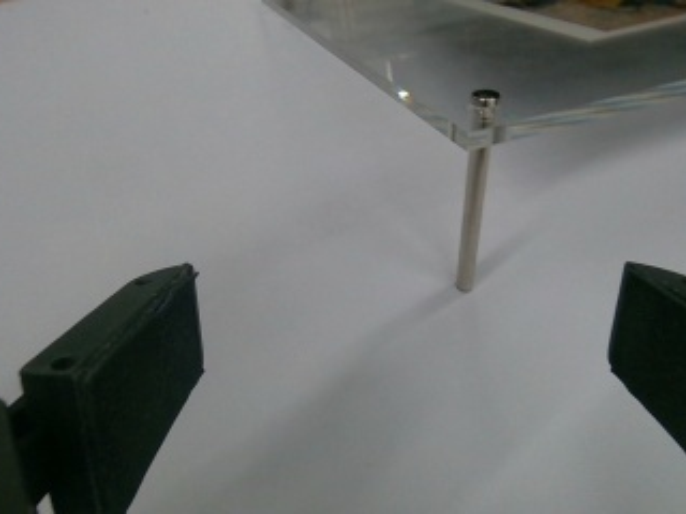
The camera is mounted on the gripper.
(1) depth from camera for the spot at pixel <359, 91>
Tell me briefly.
Solution: About 241 millimeters.
(2) Depth order question: does the spot at pixel <326, 153> come after the spot at pixel <627, 478> going away from the camera?
Solution: Yes
(3) Check which of the spot at pixel <11, 358> and the spot at pixel <151, 161> is farther from the camera. Tell me briefly.
Solution: The farther one is the spot at pixel <151, 161>.
(4) From this vantage point, how far off is the spot at pixel <5, 195>? Tell me briefly.
Solution: The spot at pixel <5, 195> sits about 198 millimeters away.
